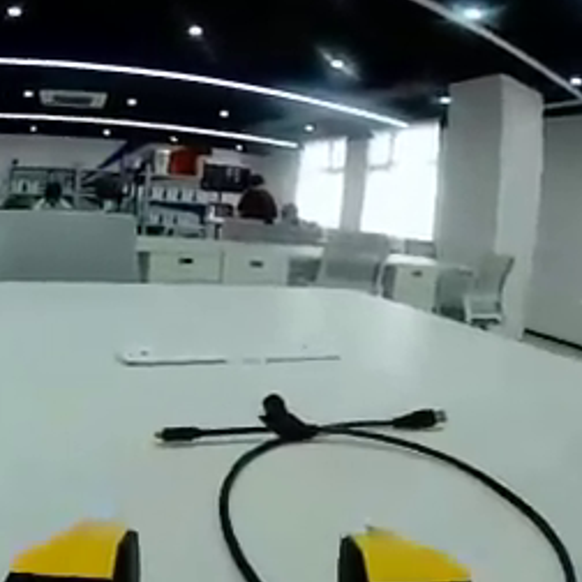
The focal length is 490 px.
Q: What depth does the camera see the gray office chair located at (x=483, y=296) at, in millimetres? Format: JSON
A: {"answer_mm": 3509}
